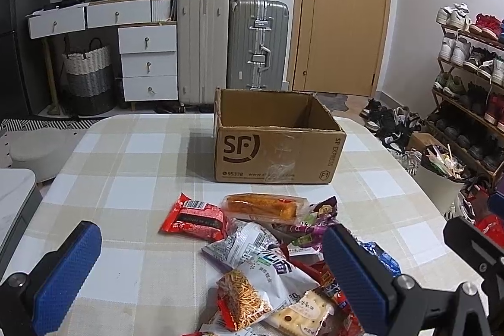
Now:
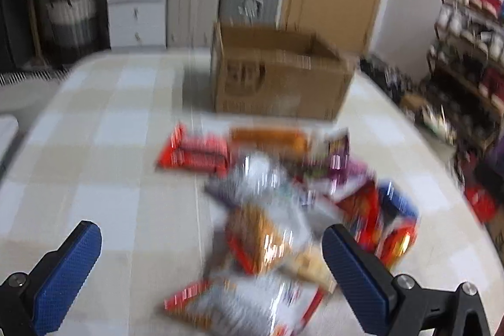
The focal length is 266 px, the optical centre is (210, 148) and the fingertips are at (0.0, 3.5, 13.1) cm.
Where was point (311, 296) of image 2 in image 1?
out of view
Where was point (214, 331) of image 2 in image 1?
out of view
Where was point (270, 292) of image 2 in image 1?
out of view
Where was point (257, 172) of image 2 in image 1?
[247, 239]
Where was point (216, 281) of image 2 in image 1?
[205, 332]
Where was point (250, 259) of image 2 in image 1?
[232, 316]
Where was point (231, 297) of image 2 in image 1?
out of view
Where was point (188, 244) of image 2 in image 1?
[184, 301]
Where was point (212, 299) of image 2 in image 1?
out of view
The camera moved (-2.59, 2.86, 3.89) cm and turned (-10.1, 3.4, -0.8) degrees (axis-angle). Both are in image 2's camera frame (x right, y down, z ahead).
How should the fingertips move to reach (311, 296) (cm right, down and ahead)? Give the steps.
Same point in image 1: out of view, so can't triangulate
Estimated depth ≈ 19.0 cm
Right of the camera ≈ 8.6 cm
Down from the camera ≈ 12.8 cm
Offset = (right, down, depth) - fingertips = (8.6, 12.8, 19.0) - (0.0, 3.5, 13.1) = (8.6, 9.3, 5.9) cm
If I closed now, would that point be between the fingertips? no
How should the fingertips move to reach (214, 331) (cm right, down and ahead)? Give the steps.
Same point in image 1: out of view, so can't triangulate
Estimated depth ≈ 17.9 cm
Right of the camera ≈ 0.3 cm
Down from the camera ≈ 14.9 cm
Offset = (right, down, depth) - fingertips = (0.3, 14.9, 17.9) - (0.0, 3.5, 13.1) = (0.3, 11.4, 4.8) cm
If I closed now, would that point be between the fingertips? no
